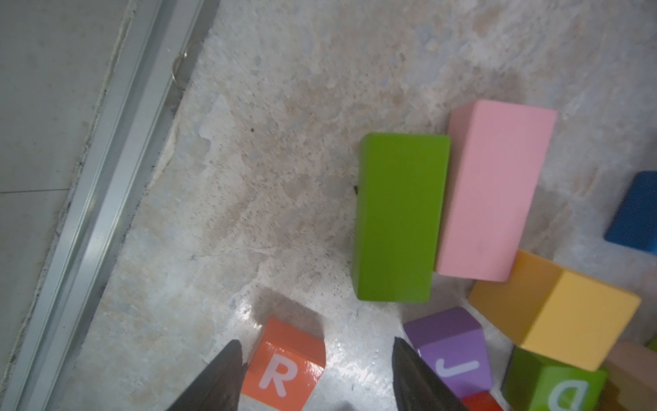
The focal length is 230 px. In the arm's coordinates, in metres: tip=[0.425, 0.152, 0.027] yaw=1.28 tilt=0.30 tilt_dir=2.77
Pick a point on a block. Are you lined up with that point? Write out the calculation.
Block: at (500, 133)
Going straight down, the gripper lands at: (320, 321)
Gap right in the image ≈ 0.063 m
Gap up in the image ≈ 0.077 m
Image right, in the arm's axes = (cos(yaw), sin(yaw)) = (cos(1.28), sin(1.28)) = (0.287, 0.958)
Image up, in the arm's axes = (-sin(yaw), cos(yaw)) = (-0.958, 0.287)
Move = gap right · image right + gap up · image up = 0.063 · (0.287, 0.958) + 0.077 · (-0.958, 0.287) = (-0.056, 0.082) m
New position = tip + move = (0.425, 0.152) + (-0.056, 0.082) = (0.369, 0.234) m
Length of the move = √((-0.056)² + 0.082²) = 0.099 m
Lined up (within 0.02 m)? 0.099 ≥ 0.02, so no
